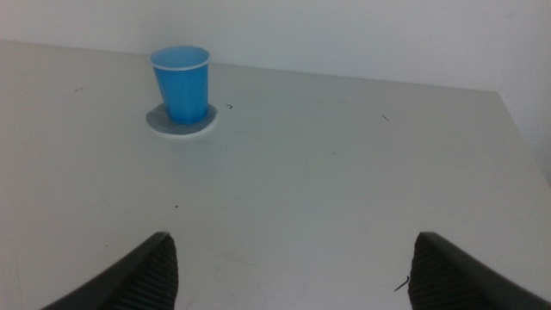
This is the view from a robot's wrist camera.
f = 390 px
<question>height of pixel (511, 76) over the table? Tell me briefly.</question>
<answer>It's 3.0 centimetres up.</answer>
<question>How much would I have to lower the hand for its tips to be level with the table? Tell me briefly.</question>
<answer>I'd estimate 16.1 centimetres.</answer>
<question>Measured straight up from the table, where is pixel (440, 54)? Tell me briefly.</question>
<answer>It's 5.2 centimetres up.</answer>
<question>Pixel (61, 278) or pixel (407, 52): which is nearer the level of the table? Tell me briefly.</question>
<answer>It's pixel (61, 278).</answer>
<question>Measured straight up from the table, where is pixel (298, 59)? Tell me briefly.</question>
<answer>Its height is 2.4 centimetres.</answer>
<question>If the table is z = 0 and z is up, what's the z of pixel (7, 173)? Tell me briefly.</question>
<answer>It's 0.0 centimetres up.</answer>
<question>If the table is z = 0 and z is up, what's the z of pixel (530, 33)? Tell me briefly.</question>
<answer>Its height is 9.5 centimetres.</answer>
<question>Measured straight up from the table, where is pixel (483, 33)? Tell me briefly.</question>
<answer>It's 8.9 centimetres up.</answer>
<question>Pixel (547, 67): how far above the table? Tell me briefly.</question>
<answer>It's 5.0 centimetres up.</answer>
